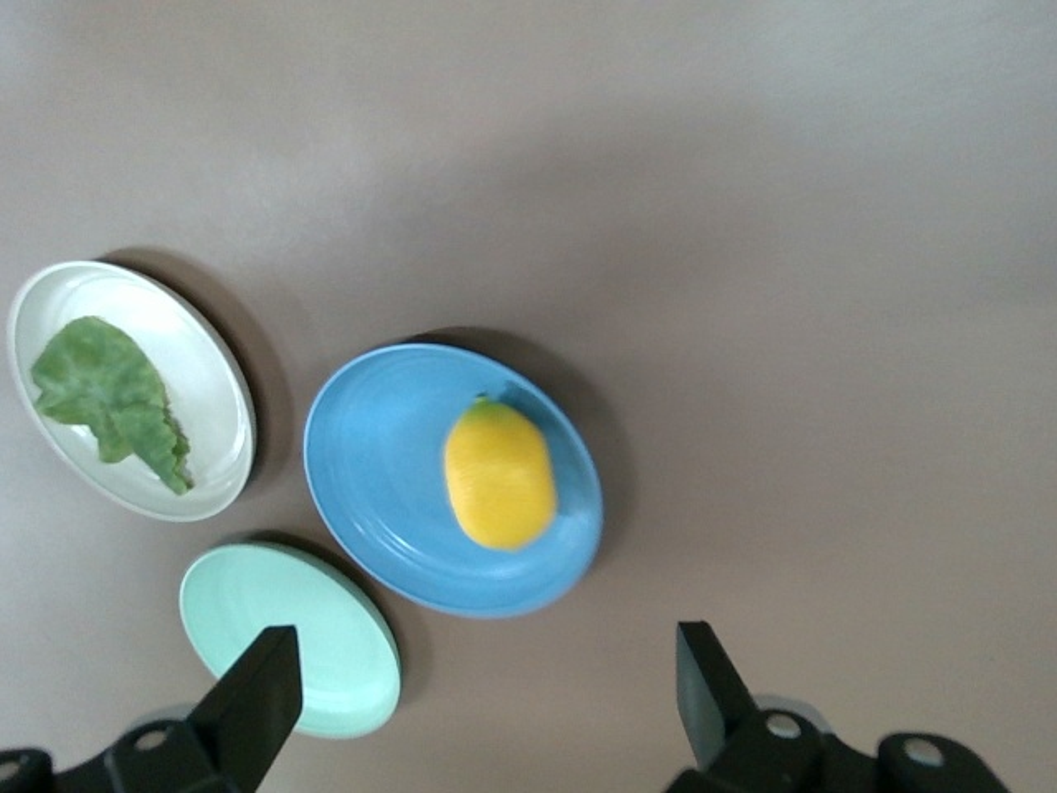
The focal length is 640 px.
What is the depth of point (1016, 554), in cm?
34.4
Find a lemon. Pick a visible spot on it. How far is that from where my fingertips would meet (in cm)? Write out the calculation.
Where the fingertips would meet: at (490, 631), depth ≈ 16.4 cm
Lemon: at (497, 473), depth ≈ 33.5 cm
Ahead = object depth - fingertip depth = 33.5 - 16.4 = 17.1 cm
Right of the fingertips ≈ -0.7 cm
Down from the fingertips ≈ -2.1 cm
Straight-line distance = √(ahead² + right² + down²) = √(17.1² + (-0.7)² + (-2.1)²) = 17.2 cm
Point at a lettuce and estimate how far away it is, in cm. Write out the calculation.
Location: (106, 397)
Opposite edges: (48, 346), (187, 455)
Span in the image = √((187 - 48)² + (455 - 346)²) = 177 px
True span ≈ 12.1 cm
Distance from the camera = focal length × true span / span in the image = 640 × 12.1 / 177 = 43.8 cm
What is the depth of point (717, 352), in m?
0.344
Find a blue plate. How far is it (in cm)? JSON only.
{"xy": [379, 479], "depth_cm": 43.3}
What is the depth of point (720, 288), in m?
0.329
